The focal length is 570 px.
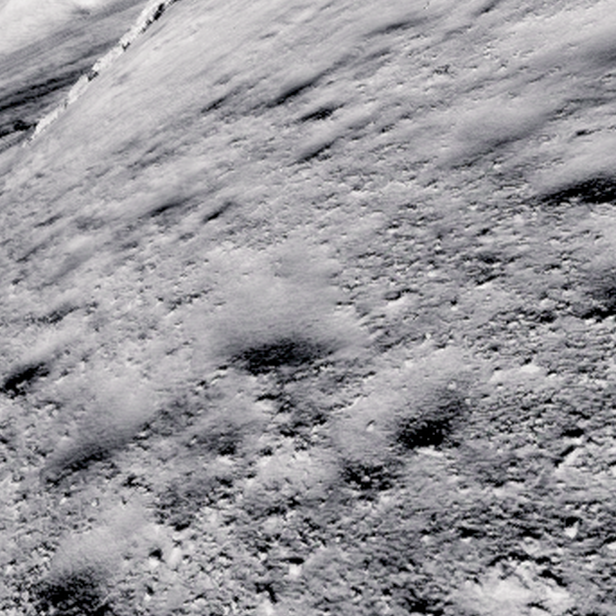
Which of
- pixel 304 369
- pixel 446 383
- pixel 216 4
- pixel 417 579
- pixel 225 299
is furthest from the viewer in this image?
pixel 216 4

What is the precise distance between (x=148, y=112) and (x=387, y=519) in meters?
10.9

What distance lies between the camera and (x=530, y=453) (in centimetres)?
282

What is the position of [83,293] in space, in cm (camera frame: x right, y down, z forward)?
(-279, -20, 691)

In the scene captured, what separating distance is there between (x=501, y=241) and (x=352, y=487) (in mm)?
1907

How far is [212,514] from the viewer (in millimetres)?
3456

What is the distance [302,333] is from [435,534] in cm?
177

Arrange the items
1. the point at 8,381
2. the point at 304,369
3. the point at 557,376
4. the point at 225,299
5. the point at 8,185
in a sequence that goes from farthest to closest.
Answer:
the point at 8,185, the point at 8,381, the point at 225,299, the point at 304,369, the point at 557,376

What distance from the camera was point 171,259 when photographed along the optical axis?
246 inches

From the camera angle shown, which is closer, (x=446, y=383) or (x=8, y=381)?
(x=446, y=383)

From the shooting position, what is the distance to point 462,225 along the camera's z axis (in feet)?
13.9

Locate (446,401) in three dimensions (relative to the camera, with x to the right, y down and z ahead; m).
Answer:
(0.72, 0.47, 3.22)

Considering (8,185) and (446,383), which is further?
(8,185)

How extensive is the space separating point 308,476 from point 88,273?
5.09m

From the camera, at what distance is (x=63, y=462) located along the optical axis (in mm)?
4577

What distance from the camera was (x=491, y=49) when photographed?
6162 mm

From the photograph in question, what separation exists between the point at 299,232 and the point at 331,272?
2.81 ft

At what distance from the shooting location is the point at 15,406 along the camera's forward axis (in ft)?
18.7

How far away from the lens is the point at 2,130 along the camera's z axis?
48153 millimetres

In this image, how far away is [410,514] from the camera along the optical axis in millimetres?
2875

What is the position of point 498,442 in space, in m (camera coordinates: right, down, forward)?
(0.89, 0.61, 2.93)

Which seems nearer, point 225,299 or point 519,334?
point 519,334

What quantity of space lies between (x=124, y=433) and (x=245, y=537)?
5.37ft
